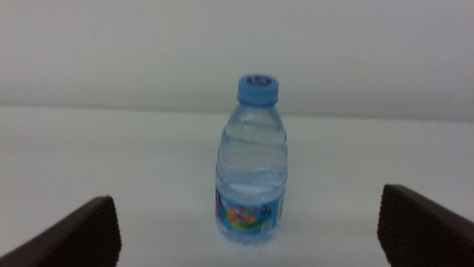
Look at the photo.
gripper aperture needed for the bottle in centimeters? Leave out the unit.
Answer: 6.6
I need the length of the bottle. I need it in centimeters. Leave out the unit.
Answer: 16.7
